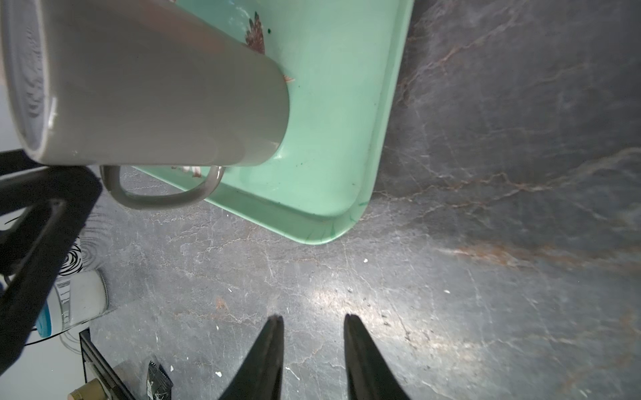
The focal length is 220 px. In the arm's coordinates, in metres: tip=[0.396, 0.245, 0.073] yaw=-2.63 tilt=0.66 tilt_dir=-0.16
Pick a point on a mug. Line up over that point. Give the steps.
Mug: pixel (134, 86)
Going straight down, the gripper lands at: (363, 275)
Offset right in the picture ≈ -0.062 m
Offset up in the picture ≈ 0.091 m
Picture right, in the arm's axes = (cos(yaw), sin(yaw)) = (cos(-2.63), sin(-2.63)) = (-0.872, -0.490)
Picture up, in the arm's axes = (-sin(yaw), cos(yaw)) = (0.490, -0.872)
Move = offset right × picture right + offset up × picture up = -0.062 × (-0.872, -0.490) + 0.091 × (0.490, -0.872) = (0.099, -0.049) m
Goal = tip + move = (0.396, 0.245) + (0.099, -0.049) = (0.495, 0.196) m
Length of the move = √(0.099² + (-0.049)²) = 0.110 m
Already lined up (within 0.02 m)? 0.110 ≥ 0.02, so no
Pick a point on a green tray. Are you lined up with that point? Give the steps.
Green tray: pixel (335, 43)
Going straight down, the gripper lands at: (363, 275)
Offset right in the picture ≈ -0.018 m
Offset up in the picture ≈ 0.136 m
Picture right, in the arm's axes = (cos(yaw), sin(yaw)) = (cos(-2.63), sin(-2.63)) = (-0.872, -0.490)
Picture up, in the arm's axes = (-sin(yaw), cos(yaw)) = (0.490, -0.872)
Move = offset right × picture right + offset up × picture up = -0.018 × (-0.872, -0.490) + 0.136 × (0.490, -0.872) = (0.082, -0.110) m
Goal = tip + move = (0.396, 0.245) + (0.082, -0.110) = (0.478, 0.135) m
Length of the move = √(0.082² + (-0.110)²) = 0.137 m
Lined up (within 0.02 m)? 0.137 ≥ 0.02, so no
